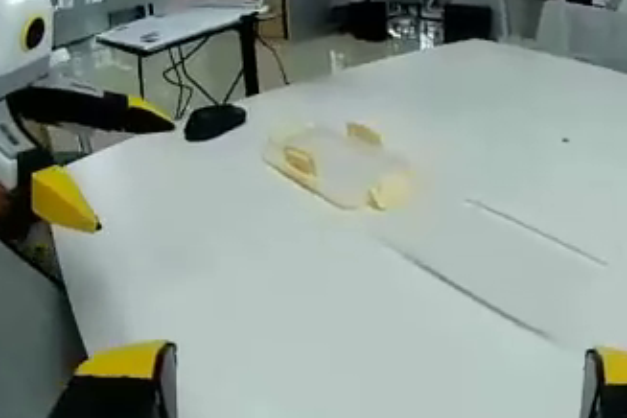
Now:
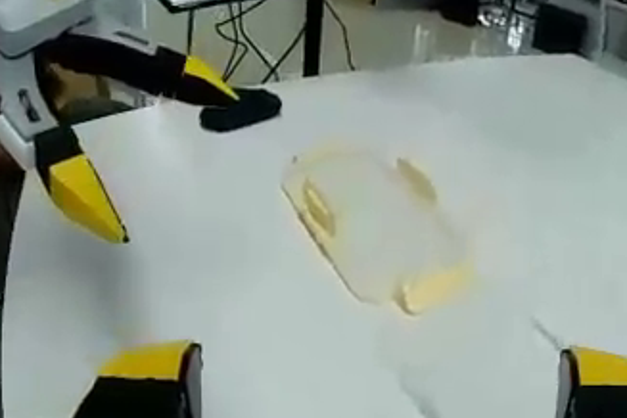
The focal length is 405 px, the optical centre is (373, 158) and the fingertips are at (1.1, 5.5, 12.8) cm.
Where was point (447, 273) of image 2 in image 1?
[401, 183]
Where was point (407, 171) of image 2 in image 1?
[356, 130]
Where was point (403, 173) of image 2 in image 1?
[353, 133]
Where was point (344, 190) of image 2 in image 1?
[314, 148]
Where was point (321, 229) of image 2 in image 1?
[303, 174]
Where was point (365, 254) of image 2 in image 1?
[339, 183]
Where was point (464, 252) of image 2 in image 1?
[413, 171]
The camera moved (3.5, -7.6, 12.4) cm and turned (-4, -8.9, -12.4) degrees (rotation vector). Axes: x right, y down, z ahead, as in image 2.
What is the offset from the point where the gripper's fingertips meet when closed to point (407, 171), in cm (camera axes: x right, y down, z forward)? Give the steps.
Same point in image 1: (356, 130)
Lens distortion: small
With the camera's turn undone = (356, 130) rotated by (4, 8.9, 12.4) degrees = (428, 105)
Parallax in y = 105 − 171 = -66 px
Pixels from centre = 105 − 158 = -53 px
Depth = (focal length × move down − pixels from centre × move ahead) ÷ parallax = (405 × (-7.6) − (-53) × 12.4) ÷ (-66) = (-3078 − (-657.2)) ÷ (-66) = -2420.8 ÷ (-66) = 36.7 cm
Right of the camera = (x − centre x) × depth ÷ focal length = (407 − 373) × 36.7 ÷ 405 = 3.1 cm
Down from the camera = (y − centre y) × depth ÷ focal length = (171 − 158) × 36.7 ÷ 405 = 1.2 cm
Offset = (right, down, depth) − fingertips = (3.1, 1.2, 36.7) − (1.1, 5.5, 12.8) = (2.0, -4.3, 23.9) cm
Between the fingers? no
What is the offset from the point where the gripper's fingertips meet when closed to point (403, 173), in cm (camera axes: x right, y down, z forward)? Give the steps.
Same point in image 1: (353, 133)
Lens distortion: small
With the camera's turn undone = (353, 133) rotated by (4, 8.9, 12.4) degrees = (425, 107)
Parallax in y = 107 − 173 = -66 px
Pixels from centre = 107 − 158 = -51 px
Depth = (focal length × move down − pixels from centre × move ahead) ÷ parallax = (405 × (-7.6) − (-51) × 12.4) ÷ (-66) = (-3078 − (-632.4)) ÷ (-66) = -2445.6 ÷ (-66) = 37.1 cm
Right of the camera = (x − centre x) × depth ÷ focal length = (403 − 373) × 37.1 ÷ 405 = 2.7 cm
Down from the camera = (y − centre y) × depth ÷ focal length = (173 − 158) × 37.1 ÷ 405 = 1.4 cm
Offset = (right, down, depth) − fingertips = (2.7, 1.4, 37.1) − (1.1, 5.5, 12.8) = (1.6, -4.1, 24.3) cm
Between the fingers? no
